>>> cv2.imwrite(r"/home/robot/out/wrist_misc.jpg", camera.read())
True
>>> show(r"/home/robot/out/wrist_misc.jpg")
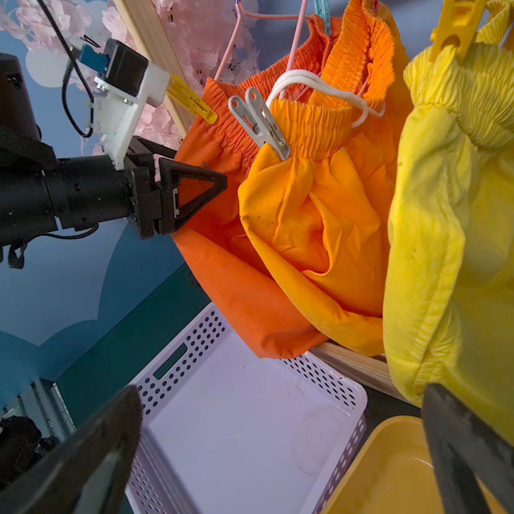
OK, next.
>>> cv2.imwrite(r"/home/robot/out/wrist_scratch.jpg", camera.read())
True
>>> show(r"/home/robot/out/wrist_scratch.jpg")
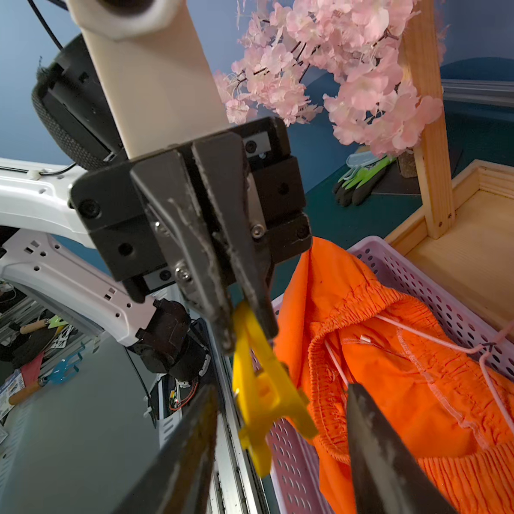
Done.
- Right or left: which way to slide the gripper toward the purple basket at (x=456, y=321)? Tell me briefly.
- Pretty sure it's right.
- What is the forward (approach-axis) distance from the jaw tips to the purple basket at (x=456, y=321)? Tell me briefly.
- 0.196 m or so.
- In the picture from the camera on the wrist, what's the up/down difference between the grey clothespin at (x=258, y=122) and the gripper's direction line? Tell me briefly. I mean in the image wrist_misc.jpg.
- 0.067 m up relative to the gripper axis.
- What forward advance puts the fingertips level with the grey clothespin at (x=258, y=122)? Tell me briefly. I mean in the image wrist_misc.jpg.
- Approx. 0.167 m.
